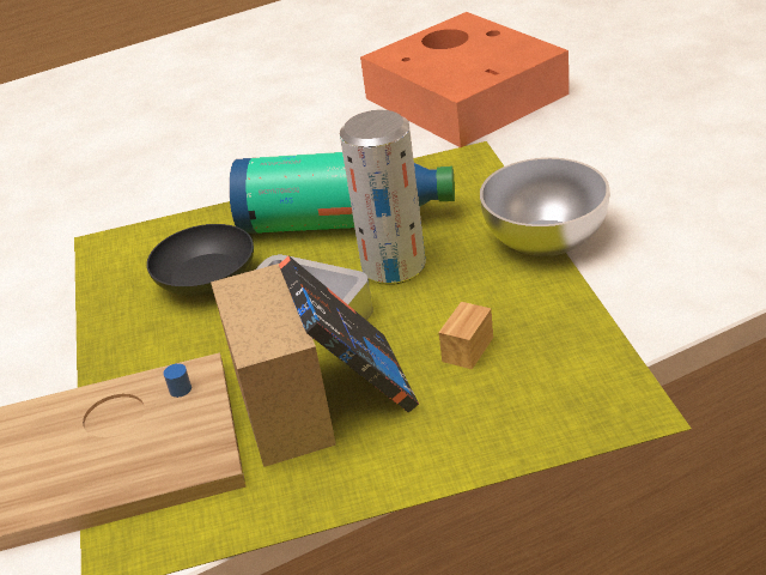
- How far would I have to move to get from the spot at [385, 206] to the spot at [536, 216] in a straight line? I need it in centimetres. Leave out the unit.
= 16
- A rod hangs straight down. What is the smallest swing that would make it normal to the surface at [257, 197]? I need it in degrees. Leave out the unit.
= 61
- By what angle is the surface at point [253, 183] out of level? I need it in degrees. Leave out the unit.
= 41
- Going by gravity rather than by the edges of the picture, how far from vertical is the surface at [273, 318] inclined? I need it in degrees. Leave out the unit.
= 90
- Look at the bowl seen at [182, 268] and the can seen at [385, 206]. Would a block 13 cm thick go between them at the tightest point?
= Nope.
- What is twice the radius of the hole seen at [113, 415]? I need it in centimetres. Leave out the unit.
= 4
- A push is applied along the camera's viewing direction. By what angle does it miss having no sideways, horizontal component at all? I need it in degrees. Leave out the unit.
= 54
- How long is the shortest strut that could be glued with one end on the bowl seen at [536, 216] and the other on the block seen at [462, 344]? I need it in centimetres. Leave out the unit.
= 8
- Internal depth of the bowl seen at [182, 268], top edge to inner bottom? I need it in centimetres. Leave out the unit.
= 2
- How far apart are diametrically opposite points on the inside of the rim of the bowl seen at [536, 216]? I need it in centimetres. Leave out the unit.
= 10
